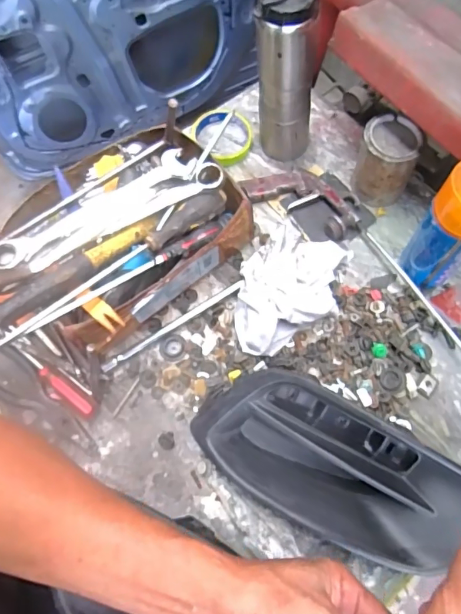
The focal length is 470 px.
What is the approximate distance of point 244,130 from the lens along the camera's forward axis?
67.3cm

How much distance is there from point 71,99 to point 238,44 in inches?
21.30

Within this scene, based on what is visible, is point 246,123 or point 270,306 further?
point 246,123

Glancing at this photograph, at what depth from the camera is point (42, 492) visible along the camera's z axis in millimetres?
329

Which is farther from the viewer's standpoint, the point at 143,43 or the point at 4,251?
the point at 143,43

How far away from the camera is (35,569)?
32.7 cm

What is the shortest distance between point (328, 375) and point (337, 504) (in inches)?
5.35

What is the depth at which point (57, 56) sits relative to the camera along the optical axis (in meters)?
1.290

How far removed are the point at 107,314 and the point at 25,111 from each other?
106.8 cm

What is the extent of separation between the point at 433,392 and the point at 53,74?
1.327 meters

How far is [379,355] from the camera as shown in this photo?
0.550m

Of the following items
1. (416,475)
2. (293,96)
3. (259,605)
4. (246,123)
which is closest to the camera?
(259,605)

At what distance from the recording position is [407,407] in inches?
21.14

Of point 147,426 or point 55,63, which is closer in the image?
point 147,426

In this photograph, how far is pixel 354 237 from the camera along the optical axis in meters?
0.610

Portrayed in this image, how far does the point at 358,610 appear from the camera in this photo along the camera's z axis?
12.92 inches

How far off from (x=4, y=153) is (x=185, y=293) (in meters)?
1.182

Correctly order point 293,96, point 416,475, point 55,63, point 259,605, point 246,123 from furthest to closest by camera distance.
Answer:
point 55,63
point 246,123
point 293,96
point 416,475
point 259,605

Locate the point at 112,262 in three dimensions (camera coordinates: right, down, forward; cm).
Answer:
(-12.8, -5.0, 51.6)

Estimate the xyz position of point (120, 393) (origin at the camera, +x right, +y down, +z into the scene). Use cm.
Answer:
(-12.8, 10.0, 57.0)

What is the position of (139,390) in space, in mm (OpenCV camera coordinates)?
(-106, 97, 568)

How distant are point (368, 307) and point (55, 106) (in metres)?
1.213

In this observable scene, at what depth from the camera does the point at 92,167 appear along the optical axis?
565 mm
